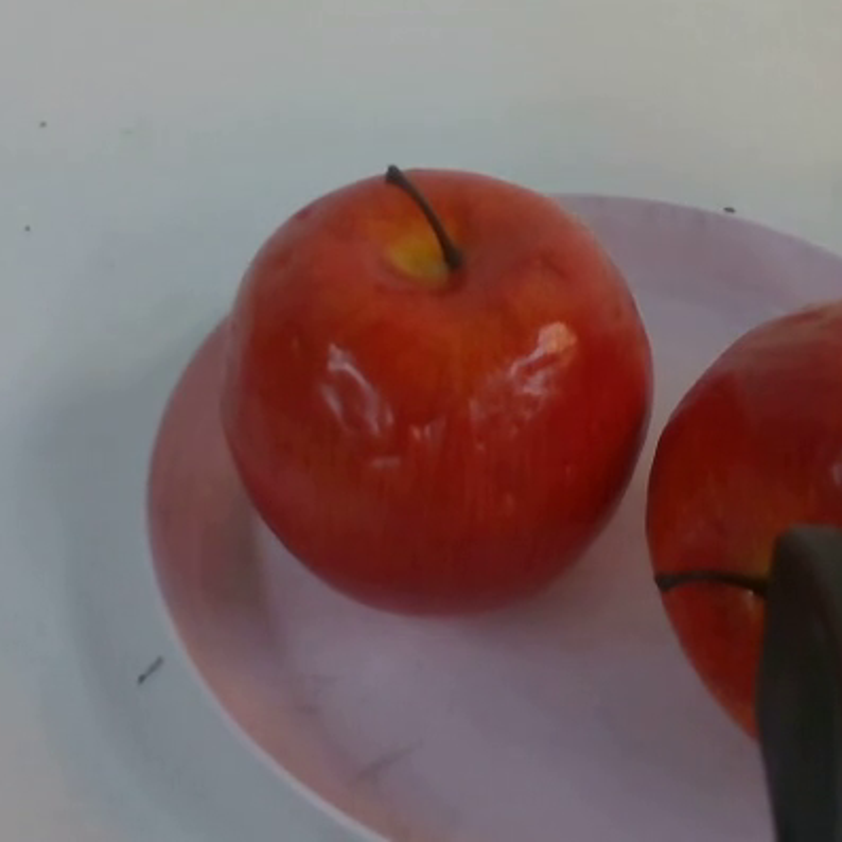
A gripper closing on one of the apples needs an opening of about 7 cm.
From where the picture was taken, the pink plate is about 23 cm away.
